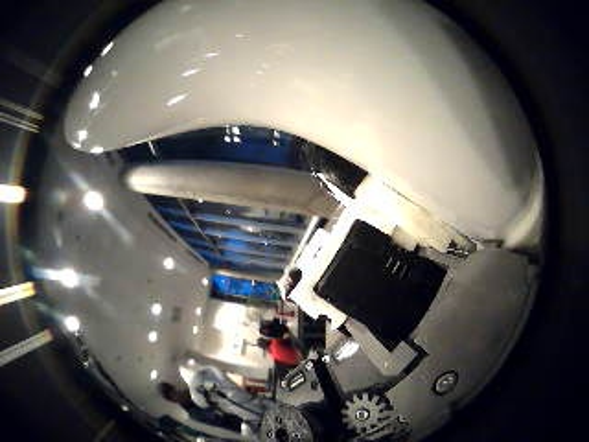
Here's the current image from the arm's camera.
- the spot at pixel (251, 328) depth from viewpoint: 15 ft
- the spot at pixel (201, 196) or the spot at pixel (230, 267) in front: the spot at pixel (201, 196)
- camera proximity the spot at pixel (315, 207) vs the spot at pixel (207, 231): the spot at pixel (315, 207)
- less depth (the spot at pixel (256, 277) vs the spot at pixel (249, 220)): the spot at pixel (249, 220)
- line length the spot at pixel (207, 231) to the spot at pixel (315, 207): 12 ft
- true distance the spot at pixel (256, 277) to the spot at pixel (249, 220): 11 ft
